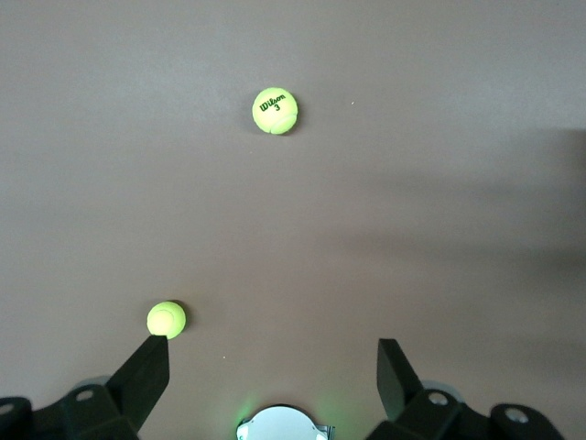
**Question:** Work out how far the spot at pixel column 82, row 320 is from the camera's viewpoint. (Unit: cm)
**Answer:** About 69.8 centimeters

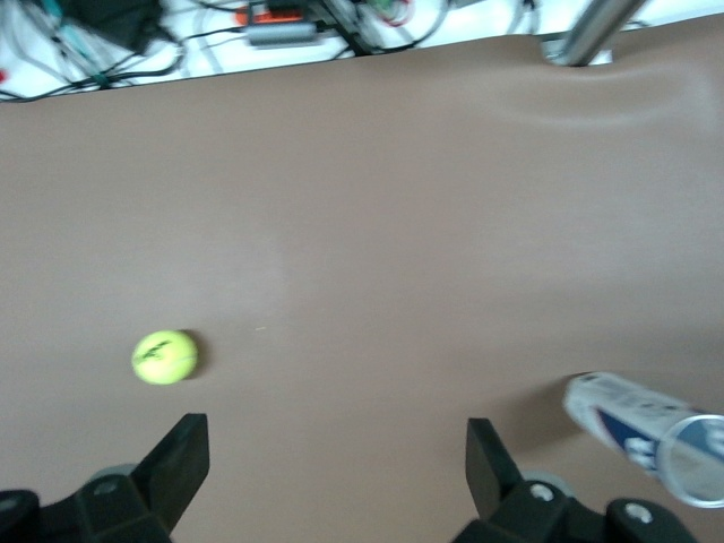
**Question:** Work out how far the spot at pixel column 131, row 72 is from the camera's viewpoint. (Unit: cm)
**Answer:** About 60.8 centimeters

